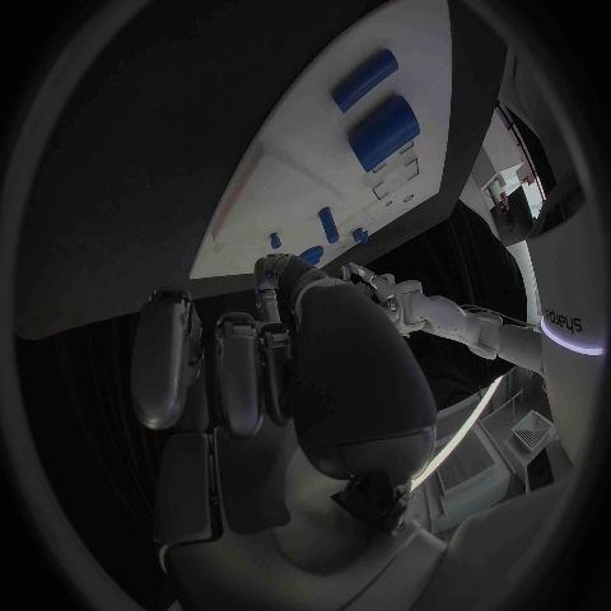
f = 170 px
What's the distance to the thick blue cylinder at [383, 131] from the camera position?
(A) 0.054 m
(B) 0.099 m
B
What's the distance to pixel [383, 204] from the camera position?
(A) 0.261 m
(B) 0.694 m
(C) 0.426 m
A
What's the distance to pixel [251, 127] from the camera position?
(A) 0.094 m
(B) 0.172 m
A
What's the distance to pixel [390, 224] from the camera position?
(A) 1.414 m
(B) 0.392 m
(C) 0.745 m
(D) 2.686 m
B
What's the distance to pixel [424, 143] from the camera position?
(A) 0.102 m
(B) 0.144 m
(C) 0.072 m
B
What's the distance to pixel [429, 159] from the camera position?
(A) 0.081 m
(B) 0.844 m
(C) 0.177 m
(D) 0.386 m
C
